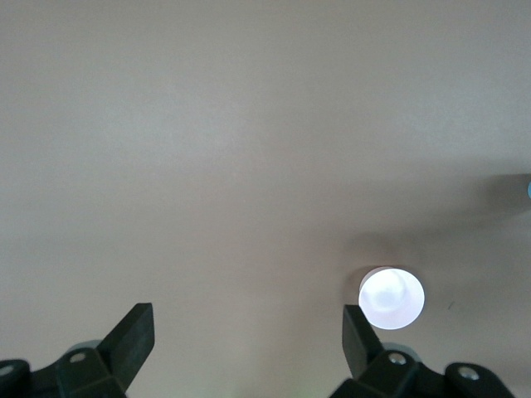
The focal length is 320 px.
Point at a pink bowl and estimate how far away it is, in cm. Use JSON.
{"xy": [391, 298], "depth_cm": 62.3}
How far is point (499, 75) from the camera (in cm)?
55.5
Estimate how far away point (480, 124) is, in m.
0.570
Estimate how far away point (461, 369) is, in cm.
9.8
